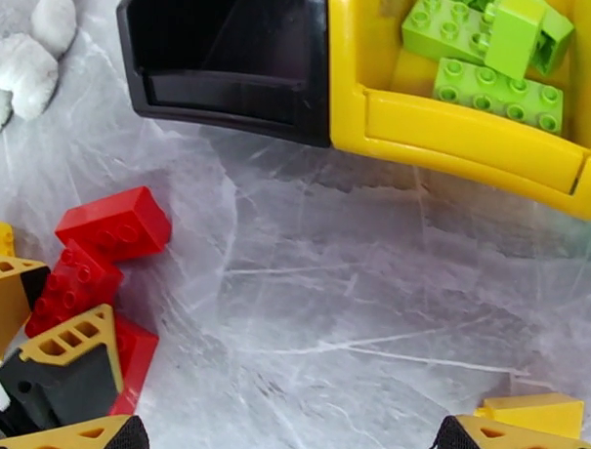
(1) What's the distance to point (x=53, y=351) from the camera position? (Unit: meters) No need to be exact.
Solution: 0.14 meters.
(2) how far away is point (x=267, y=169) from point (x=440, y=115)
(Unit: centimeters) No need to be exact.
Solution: 10 centimeters.
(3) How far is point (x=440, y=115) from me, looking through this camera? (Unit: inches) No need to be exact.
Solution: 6 inches.
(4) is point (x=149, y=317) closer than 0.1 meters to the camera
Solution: No.
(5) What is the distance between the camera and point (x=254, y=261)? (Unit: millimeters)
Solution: 203 millimeters.
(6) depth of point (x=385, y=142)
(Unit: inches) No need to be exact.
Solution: 6 inches.
